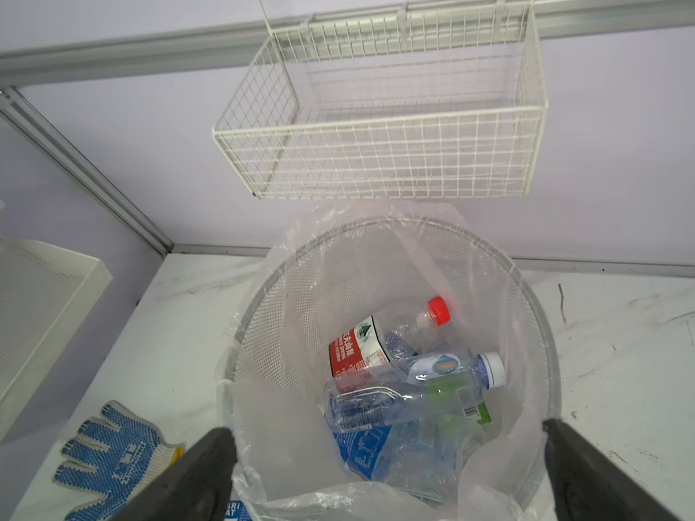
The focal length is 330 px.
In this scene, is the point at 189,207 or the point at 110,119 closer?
the point at 110,119

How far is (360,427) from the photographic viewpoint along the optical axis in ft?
1.159

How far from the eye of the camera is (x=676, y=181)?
1.273ft

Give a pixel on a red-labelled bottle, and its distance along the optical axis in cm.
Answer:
(367,345), 37.8 cm

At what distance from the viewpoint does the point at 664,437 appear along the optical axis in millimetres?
384

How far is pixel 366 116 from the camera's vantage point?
424 mm

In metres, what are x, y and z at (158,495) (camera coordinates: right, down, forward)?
(-0.039, 0.046, 0.074)

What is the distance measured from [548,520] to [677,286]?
0.400m

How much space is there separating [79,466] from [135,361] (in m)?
0.160

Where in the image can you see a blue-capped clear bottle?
[428, 375]

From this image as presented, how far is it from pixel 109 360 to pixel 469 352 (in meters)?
0.680

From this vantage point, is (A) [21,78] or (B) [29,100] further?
(B) [29,100]

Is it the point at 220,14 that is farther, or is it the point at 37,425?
the point at 37,425

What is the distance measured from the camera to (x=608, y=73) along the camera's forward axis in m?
0.315

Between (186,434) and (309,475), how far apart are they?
397 millimetres

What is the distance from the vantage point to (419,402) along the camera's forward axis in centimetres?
36.1

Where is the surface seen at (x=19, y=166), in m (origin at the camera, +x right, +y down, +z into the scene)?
(-0.533, -0.146, 0.600)

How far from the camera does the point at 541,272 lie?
0.548m

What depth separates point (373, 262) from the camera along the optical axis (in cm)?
35.5
